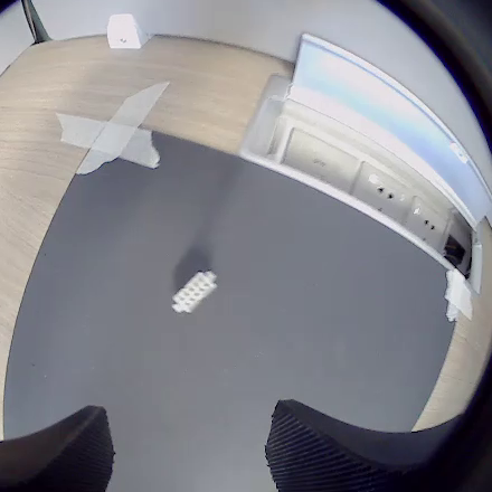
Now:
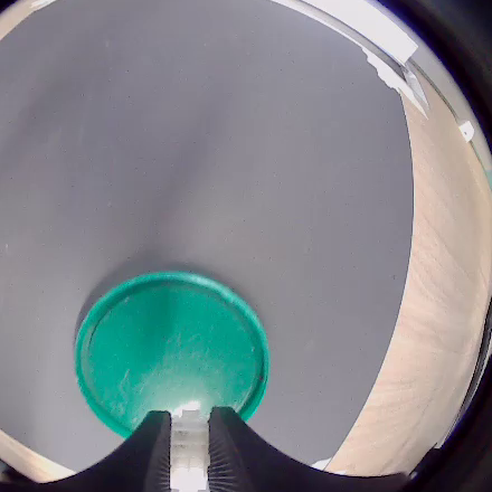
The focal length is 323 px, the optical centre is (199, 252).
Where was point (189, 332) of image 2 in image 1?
out of view
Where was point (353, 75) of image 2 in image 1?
[423, 339]
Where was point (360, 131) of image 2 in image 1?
[398, 405]
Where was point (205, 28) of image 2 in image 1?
[318, 341]
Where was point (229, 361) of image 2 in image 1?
out of view
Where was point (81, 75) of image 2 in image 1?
[207, 408]
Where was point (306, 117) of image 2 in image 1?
[364, 419]
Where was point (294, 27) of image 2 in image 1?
[398, 291]
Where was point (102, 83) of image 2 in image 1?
[228, 421]
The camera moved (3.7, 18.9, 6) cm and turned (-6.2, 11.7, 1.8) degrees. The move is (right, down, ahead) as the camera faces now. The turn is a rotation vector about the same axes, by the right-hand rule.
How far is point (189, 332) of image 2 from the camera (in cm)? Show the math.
In image 1: out of view, so can't triangulate
Estimated depth ≈ 13.3 cm
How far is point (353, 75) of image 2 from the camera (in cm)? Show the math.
In image 1: (423, 339)
Lens distortion: too large to triangulate
Estimated depth ≈ 17.0 cm
